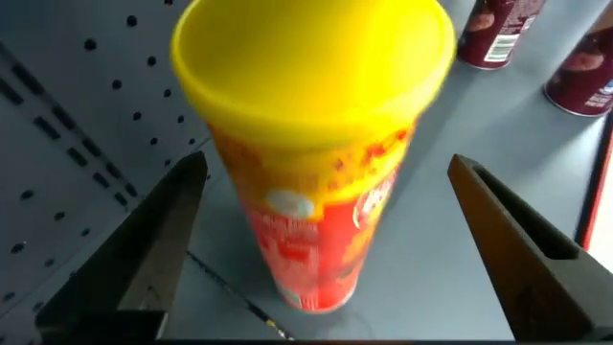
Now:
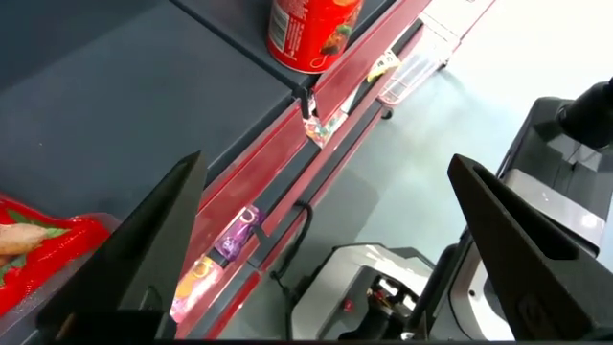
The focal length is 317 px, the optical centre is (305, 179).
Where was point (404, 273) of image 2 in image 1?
out of view
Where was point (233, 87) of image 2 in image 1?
out of view
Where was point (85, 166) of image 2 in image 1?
out of view
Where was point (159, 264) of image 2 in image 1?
on the gripper
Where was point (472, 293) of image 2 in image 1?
out of view
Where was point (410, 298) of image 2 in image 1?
out of view
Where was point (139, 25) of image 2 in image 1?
out of view
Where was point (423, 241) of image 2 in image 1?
out of view
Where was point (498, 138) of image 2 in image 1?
out of view
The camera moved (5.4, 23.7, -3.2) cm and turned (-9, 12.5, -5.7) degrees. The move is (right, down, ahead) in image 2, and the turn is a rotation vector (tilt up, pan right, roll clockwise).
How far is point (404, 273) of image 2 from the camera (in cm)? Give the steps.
In image 1: out of view, so can't triangulate
Estimated depth ≈ 100.4 cm
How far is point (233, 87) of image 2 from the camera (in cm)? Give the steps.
In image 1: out of view, so can't triangulate
Estimated depth ≈ 24.1 cm
